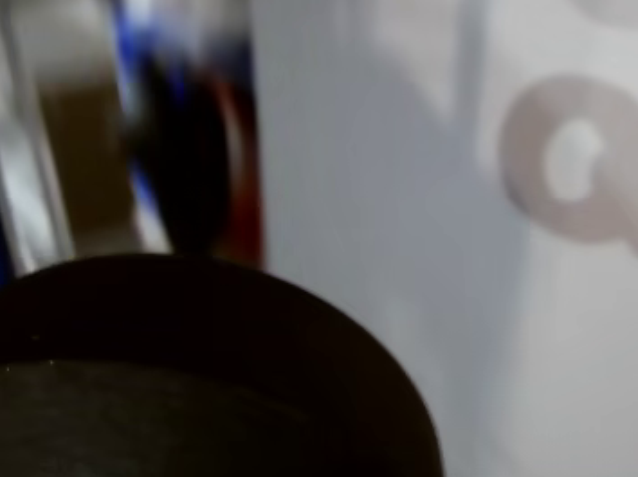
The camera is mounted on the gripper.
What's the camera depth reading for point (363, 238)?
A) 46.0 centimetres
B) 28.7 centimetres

A

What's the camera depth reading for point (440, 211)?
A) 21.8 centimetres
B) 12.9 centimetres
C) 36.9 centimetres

C

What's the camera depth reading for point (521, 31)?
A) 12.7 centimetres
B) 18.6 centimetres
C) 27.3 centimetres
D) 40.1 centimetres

C

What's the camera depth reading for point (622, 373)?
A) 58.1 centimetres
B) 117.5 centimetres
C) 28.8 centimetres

C

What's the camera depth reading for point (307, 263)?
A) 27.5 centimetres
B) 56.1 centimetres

B

